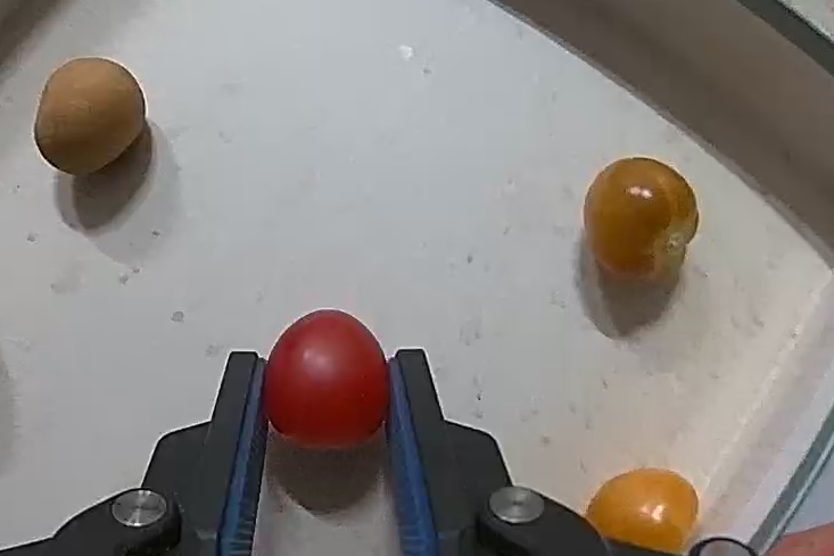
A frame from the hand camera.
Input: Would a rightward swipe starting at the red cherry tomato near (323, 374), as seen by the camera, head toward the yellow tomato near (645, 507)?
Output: yes
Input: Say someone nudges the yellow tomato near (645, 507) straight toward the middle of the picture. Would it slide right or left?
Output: left
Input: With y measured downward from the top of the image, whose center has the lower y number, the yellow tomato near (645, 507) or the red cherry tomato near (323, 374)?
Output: the red cherry tomato
